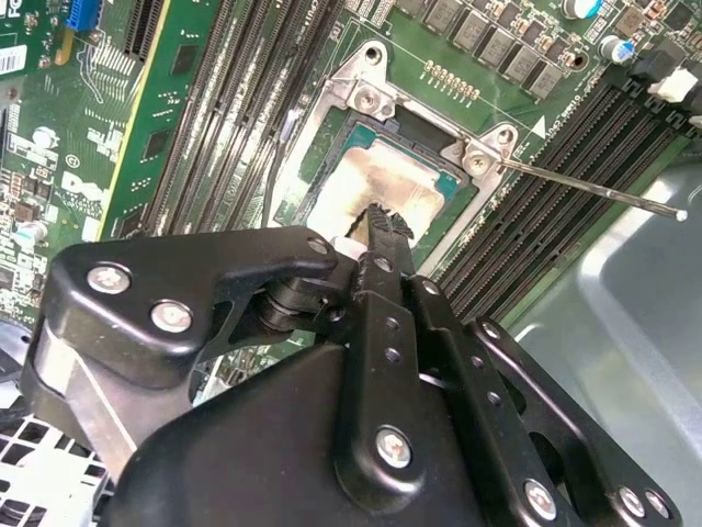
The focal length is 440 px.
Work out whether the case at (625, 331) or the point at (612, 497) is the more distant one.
case at (625, 331)
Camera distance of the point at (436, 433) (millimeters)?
78
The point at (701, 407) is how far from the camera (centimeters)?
12.5
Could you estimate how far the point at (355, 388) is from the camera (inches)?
2.8
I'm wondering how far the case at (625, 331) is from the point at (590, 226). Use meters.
0.044
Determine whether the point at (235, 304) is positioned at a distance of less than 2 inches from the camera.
no
